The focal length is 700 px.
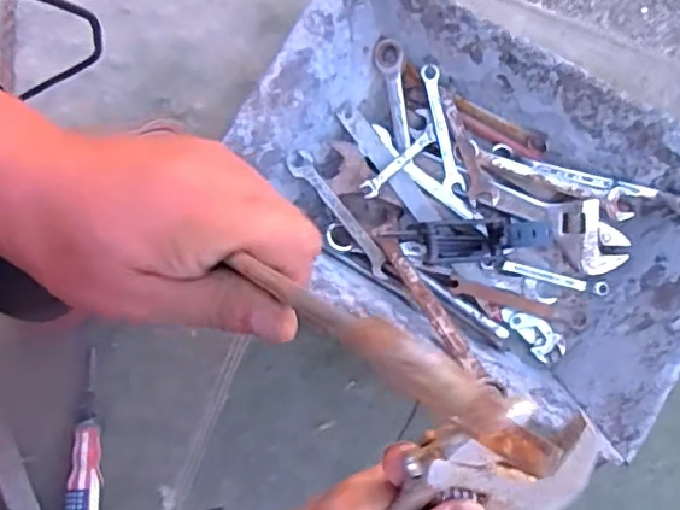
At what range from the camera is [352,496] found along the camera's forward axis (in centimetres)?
21.0

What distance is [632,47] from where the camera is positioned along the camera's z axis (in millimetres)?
780

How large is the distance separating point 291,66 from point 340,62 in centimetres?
6.0

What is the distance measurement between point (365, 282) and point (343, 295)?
0.067 m

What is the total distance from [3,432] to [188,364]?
19.8 cm

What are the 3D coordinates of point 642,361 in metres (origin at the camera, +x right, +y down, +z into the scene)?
(0.292, 0.102, 0.634)

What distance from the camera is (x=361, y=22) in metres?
0.741

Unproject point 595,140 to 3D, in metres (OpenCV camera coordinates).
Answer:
(0.267, -0.118, 0.702)

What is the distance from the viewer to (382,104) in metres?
0.791

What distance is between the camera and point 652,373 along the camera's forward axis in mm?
619

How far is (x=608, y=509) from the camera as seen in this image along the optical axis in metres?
0.688

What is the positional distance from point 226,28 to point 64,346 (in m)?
0.399

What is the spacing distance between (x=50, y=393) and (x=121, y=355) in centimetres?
8.1

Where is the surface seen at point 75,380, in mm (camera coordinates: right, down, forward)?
(-277, 136, 779)

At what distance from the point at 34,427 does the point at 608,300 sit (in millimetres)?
614

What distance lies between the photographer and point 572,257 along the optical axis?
0.718m

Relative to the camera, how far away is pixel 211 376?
0.760 meters

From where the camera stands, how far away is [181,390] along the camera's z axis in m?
0.760
